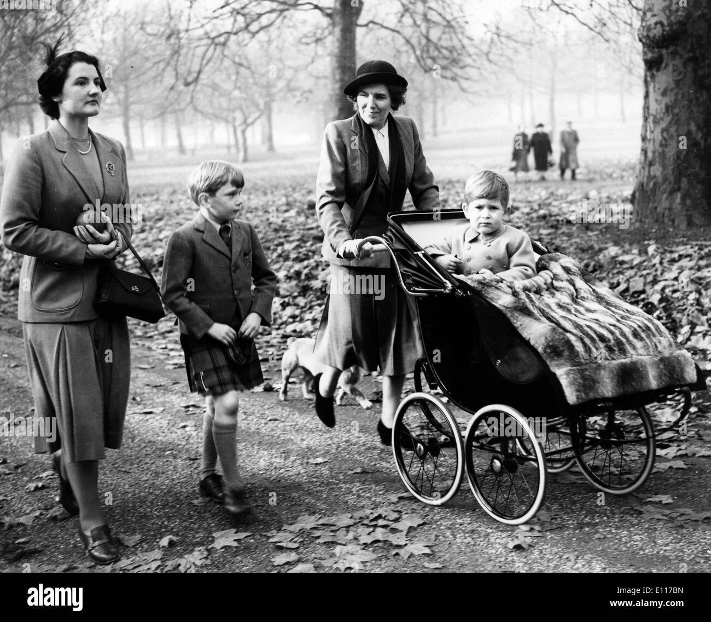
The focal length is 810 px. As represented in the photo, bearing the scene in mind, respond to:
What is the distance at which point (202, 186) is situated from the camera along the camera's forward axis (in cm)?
402

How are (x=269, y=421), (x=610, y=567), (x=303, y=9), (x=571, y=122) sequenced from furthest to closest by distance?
(x=571, y=122) > (x=303, y=9) > (x=269, y=421) > (x=610, y=567)

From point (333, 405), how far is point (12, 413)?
2.49m

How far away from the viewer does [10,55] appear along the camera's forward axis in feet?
44.6

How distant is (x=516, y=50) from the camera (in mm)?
14352

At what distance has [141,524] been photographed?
408cm

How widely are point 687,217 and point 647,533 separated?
567cm

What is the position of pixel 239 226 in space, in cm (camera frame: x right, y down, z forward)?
(-61, -44, 423)

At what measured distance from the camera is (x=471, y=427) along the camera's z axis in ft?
12.8

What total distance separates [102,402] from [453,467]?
202 centimetres

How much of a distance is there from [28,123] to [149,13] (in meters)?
6.14

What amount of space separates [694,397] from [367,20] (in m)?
10.9

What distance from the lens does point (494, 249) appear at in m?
4.05

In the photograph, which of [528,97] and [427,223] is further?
[528,97]

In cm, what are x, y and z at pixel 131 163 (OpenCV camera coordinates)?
(-710, -466, 2572)

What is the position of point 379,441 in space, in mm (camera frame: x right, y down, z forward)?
(158, 843, 5262)

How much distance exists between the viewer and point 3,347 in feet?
26.8

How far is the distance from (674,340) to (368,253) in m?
1.57

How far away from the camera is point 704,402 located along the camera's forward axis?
536 cm

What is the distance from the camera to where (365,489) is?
4.43m

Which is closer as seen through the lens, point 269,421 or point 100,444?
point 100,444

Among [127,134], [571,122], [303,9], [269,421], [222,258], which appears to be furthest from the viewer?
[127,134]

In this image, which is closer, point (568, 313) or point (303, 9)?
point (568, 313)
